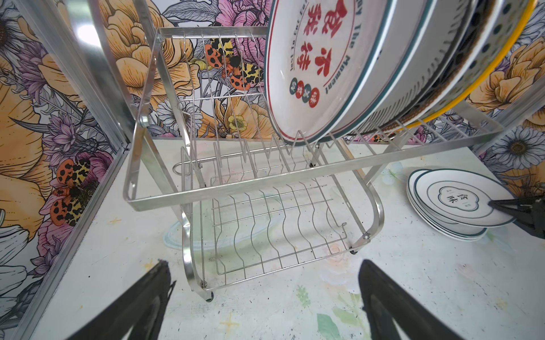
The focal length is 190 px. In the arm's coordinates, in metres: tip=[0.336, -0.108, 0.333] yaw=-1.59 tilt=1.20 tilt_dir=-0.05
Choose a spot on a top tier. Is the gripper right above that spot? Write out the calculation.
Top tier: pixel (237, 186)
Spot straight below the gripper: (250, 328)
Error right in the picture ≈ -0.017 m
Error up in the picture ≈ 0.045 m
Picture right, in the arm's axes = (cos(yaw), sin(yaw)) = (cos(-1.59), sin(-1.59)) = (-0.019, -1.000)
Picture up, in the arm's axes = (-sin(yaw), cos(yaw)) = (1.000, -0.019)
Move = error right × picture right + error up × picture up = -0.017 × (-0.019, -1.000) + 0.045 × (1.000, -0.019) = (0.045, 0.016) m
Target = tip + move = (0.336, -0.108) + (0.045, 0.016) = (0.381, -0.092) m
Distance to move = √(0.045² + 0.016²) = 0.048 m
Lined up (within 0.02 m)? 0.048 ≥ 0.02, so no
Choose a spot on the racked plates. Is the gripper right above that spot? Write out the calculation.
Racked plates: pixel (309, 73)
Spot straight below the gripper: (250, 328)
Error right in the picture ≈ 0.048 m
Error up in the picture ≈ 0.175 m
Picture right, in the arm's axes = (cos(yaw), sin(yaw)) = (cos(-1.59), sin(-1.59)) = (-0.019, -1.000)
Picture up, in the arm's axes = (-sin(yaw), cos(yaw)) = (1.000, -0.019)
Move = error right × picture right + error up × picture up = 0.048 × (-0.019, -1.000) + 0.175 × (1.000, -0.019) = (0.174, -0.051) m
Target = tip + move = (0.336, -0.108) + (0.174, -0.051) = (0.510, -0.159) m
Distance to move = √(0.174² + (-0.051)²) = 0.181 m
Lined up (within 0.02 m)? 0.181 ≥ 0.02, so no
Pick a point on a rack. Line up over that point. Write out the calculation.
Rack: pixel (374, 206)
Spot straight below the gripper: (250, 328)
Error right in the picture ≈ 0.205 m
Error up in the picture ≈ 0.143 m
Picture right, in the arm's axes = (cos(yaw), sin(yaw)) = (cos(-1.59), sin(-1.59)) = (-0.019, -1.000)
Picture up, in the arm's axes = (-sin(yaw), cos(yaw)) = (1.000, -0.019)
Move = error right × picture right + error up × picture up = 0.205 × (-0.019, -1.000) + 0.143 × (1.000, -0.019) = (0.139, -0.208) m
Target = tip + move = (0.336, -0.108) + (0.139, -0.208) = (0.475, -0.316) m
Distance to move = √(0.139² + (-0.208)²) = 0.250 m
Lined up already (within 0.02 m)? 0.250 ≥ 0.02, so no
